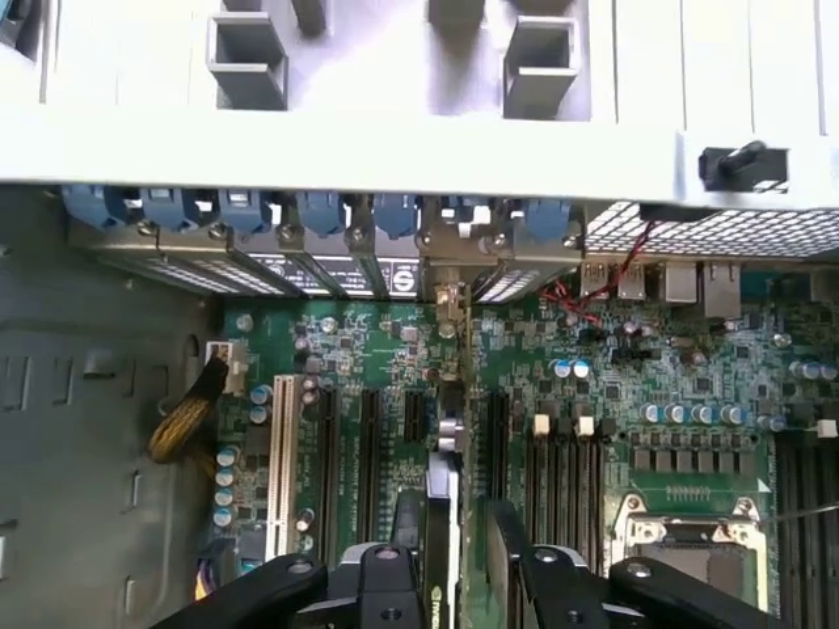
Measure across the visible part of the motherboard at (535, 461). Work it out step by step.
Actual size ≈ 27.2 cm
Endpoints: (218, 461), (775, 461)
Apparent size = 775 - 218 = 557 px
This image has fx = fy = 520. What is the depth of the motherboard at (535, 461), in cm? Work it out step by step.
Distance = focal length * actual size / apparent size = 520 * 27.2 / 557 = 25.4 cm
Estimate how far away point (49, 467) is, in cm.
14.5
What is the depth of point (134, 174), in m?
0.106
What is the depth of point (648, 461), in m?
0.247
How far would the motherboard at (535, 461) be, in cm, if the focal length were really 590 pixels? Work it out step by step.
Distance = focal length * actual size / apparent size = 590 * 27.2 / 557 = 28.8 cm
